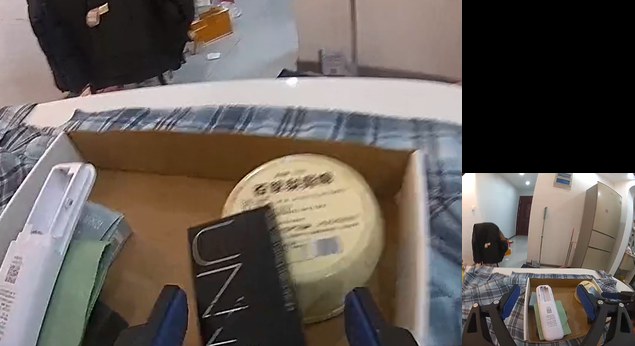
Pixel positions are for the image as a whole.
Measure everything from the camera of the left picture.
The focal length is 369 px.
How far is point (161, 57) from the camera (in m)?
1.294
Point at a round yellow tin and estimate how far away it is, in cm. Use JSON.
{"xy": [312, 219], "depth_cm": 15.1}
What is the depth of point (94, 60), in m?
1.234
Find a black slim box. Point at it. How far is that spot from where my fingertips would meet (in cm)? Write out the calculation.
Where the fingertips would meet: pixel (264, 301), depth ~ 12.9 cm
Black slim box: pixel (246, 309), depth ~ 11.6 cm
Forward = object depth - fingertip depth = 11.6 - 12.9 = -1.3 cm
Right of the fingertips ~ -0.6 cm
Down from the fingertips ~ -0.1 cm
Total distance = sqrt(forward**2 + right**2 + down**2) = sqrt((-1.3)**2 + (-0.6)**2 + (-0.1)**2) = 1.4 cm
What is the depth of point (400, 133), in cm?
24.7
